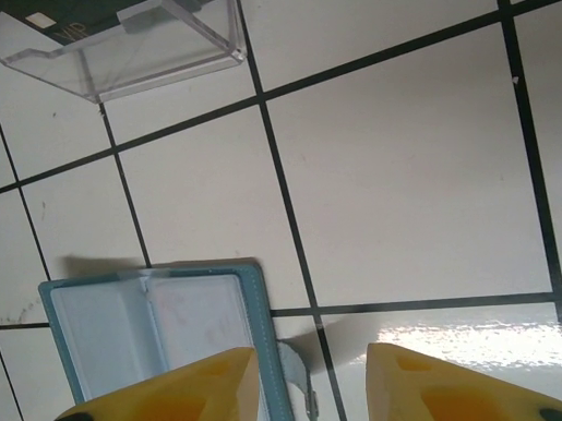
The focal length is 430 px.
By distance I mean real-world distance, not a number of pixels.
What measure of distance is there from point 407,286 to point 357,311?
0.027m

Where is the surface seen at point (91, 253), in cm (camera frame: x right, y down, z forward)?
(-11.8, 2.7, 27.3)

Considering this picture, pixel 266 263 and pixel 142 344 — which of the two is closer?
pixel 266 263

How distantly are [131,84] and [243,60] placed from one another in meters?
0.069

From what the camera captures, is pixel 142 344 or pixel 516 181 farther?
pixel 142 344

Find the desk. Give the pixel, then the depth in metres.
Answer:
(422, 183), 0.164 metres

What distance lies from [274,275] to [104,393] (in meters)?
0.146

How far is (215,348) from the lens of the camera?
226 millimetres

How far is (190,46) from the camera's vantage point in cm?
18.1

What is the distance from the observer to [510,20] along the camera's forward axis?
0.138 m

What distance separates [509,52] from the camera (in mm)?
140

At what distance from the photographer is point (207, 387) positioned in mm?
72

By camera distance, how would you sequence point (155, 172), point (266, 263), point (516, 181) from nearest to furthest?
point (516, 181) → point (266, 263) → point (155, 172)

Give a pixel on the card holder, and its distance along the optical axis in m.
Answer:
[188,319], 0.228 m

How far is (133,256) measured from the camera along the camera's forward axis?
25.4cm

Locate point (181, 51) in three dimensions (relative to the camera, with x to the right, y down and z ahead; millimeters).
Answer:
(-43, -68, 187)

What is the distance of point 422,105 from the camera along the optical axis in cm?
15.8

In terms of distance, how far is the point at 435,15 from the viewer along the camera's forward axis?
0.488 ft

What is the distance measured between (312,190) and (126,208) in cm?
11.9
